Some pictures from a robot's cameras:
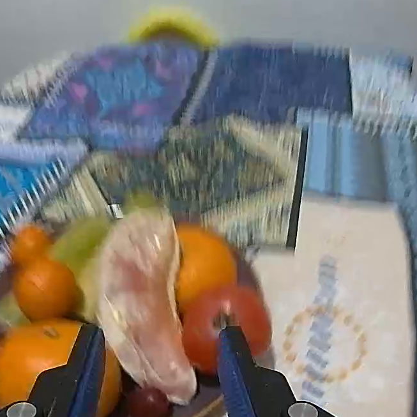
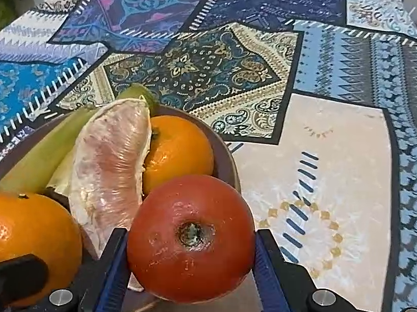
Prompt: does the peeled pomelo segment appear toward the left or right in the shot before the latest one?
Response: Left.

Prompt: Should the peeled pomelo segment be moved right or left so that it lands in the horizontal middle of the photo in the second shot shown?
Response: Right.

